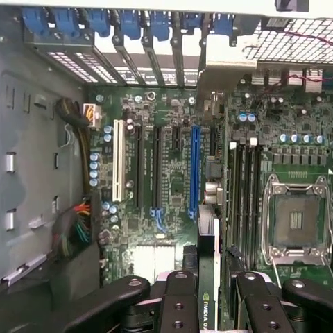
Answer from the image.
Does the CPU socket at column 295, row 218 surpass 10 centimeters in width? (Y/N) N.
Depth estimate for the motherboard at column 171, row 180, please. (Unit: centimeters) The camera is 30.2 centimeters from the motherboard at column 171, row 180.
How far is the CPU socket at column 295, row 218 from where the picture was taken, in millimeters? About 306 millimeters from the camera.
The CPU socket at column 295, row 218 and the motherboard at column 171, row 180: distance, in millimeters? Just about 145 millimeters.
